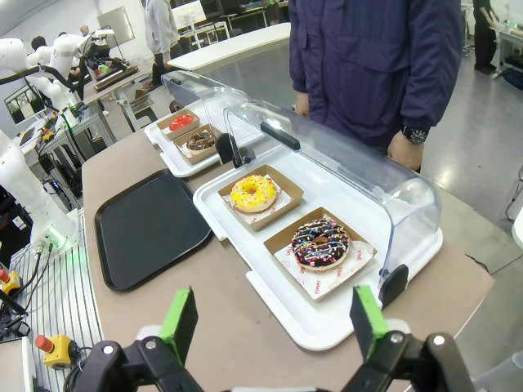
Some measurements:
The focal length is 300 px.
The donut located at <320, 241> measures 88 mm across.
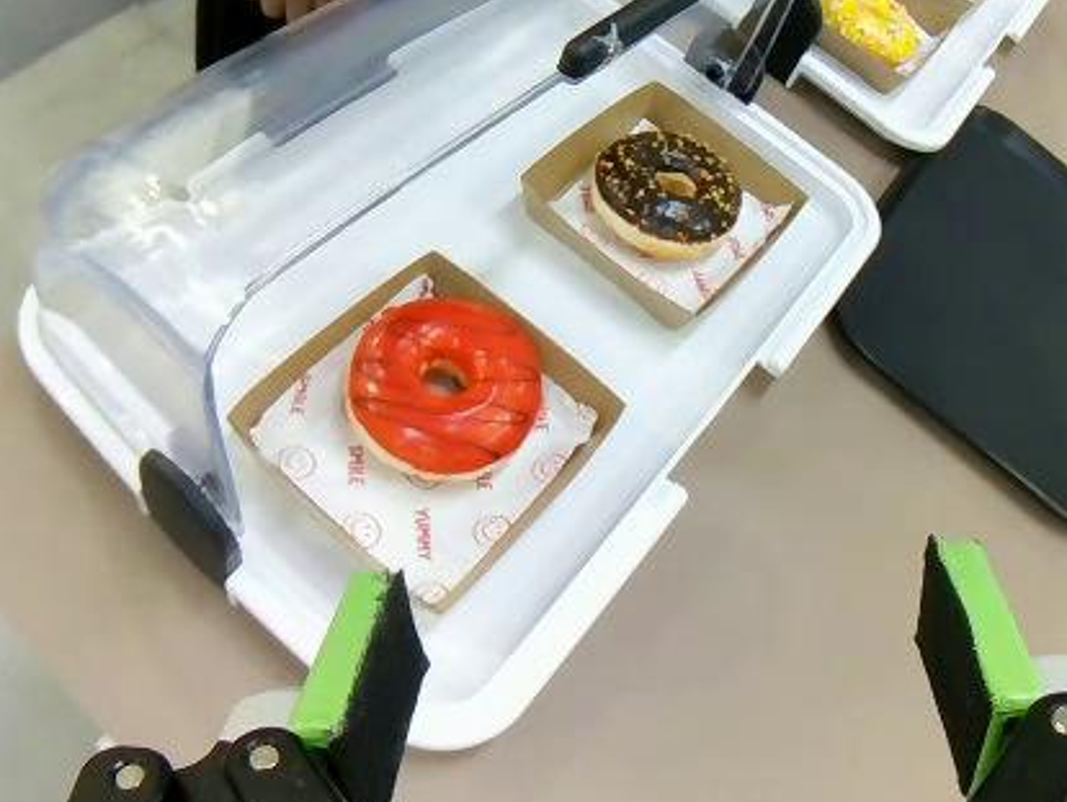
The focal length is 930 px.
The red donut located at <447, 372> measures 91 mm across.
